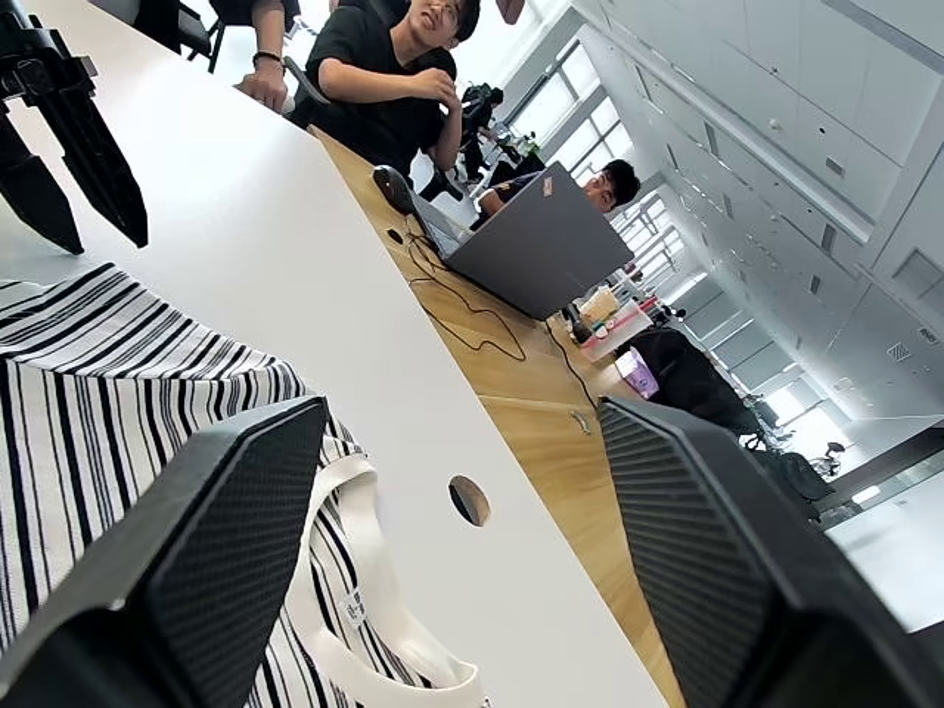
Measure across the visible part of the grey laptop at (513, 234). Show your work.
Physical size ~ 23.8 cm
Endpoints: (461, 275), (578, 186)
Size in pixels = sqrt((578 - 461)**2 + (275 - 186)**2) = 147 px
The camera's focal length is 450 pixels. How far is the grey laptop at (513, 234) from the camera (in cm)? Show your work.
Distance = focal length * physical size / size in pixels = 450 * 23.8 / 147 = 72.9 cm
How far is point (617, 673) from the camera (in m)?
0.376
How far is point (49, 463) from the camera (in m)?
0.190
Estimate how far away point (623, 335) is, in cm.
109.3
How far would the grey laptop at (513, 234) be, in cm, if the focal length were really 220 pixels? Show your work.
Distance = focal length * physical size / size in pixels = 220 * 23.8 / 147 = 35.6 cm
